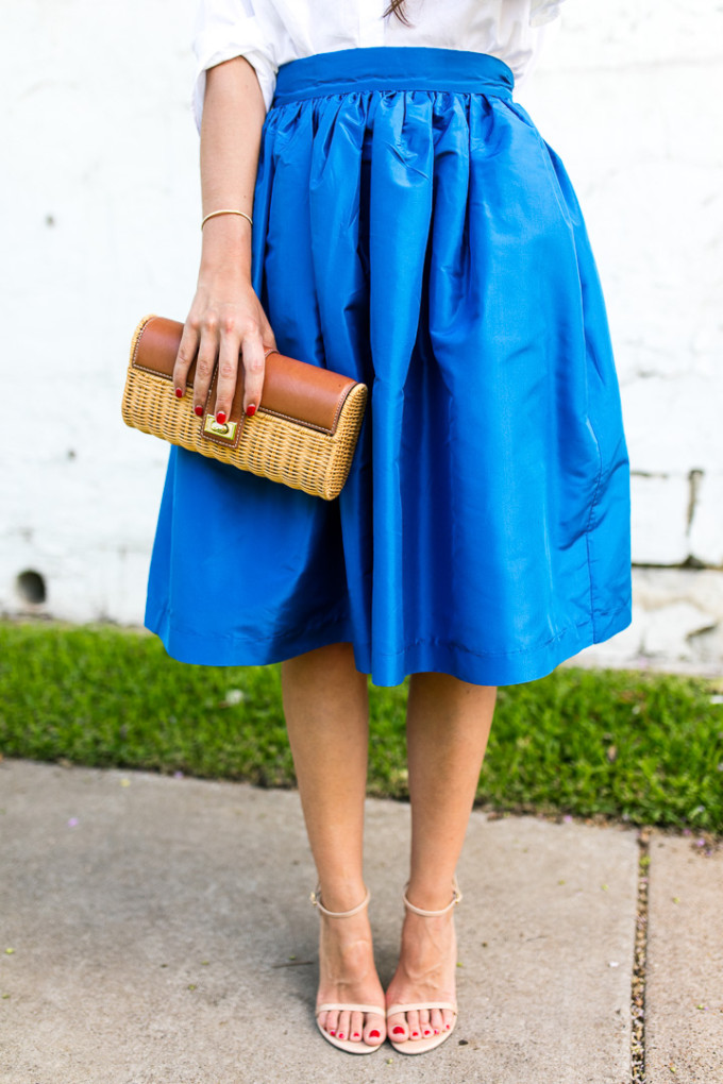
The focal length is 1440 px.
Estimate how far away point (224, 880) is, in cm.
193.5
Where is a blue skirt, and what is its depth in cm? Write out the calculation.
Pixel: (449, 380)
Opposite edges: (401, 680), (436, 51)
Span in the image = sqrt((436 - 401)**2 + (680 - 51)**2) = 630 px
True span ~ 65.9 cm
Distance = focal length * true span / span in the image = 1440 * 65.9 / 630 = 150.6 cm
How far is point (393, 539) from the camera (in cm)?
147.6
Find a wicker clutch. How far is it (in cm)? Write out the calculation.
Pixel: (262, 439)
Opposite edges: (127, 376), (354, 445)
Span in the image = sqrt((354 - 127)**2 + (445 - 376)**2) = 237 px
True span ~ 24.4 cm
Distance = focal length * true span / span in the image = 1440 * 24.4 / 237 = 148.3 cm
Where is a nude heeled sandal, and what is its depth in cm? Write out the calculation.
Pixel: (424, 1005)
Opposite edges: (418, 1052), (454, 879)
Span in the image = sqrt((454 - 418)**2 + (1052 - 879)**2) = 177 px
True span ~ 19.7 cm
Distance = focal length * true span / span in the image = 1440 * 19.7 / 177 = 160.3 cm
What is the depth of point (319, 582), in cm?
156.2
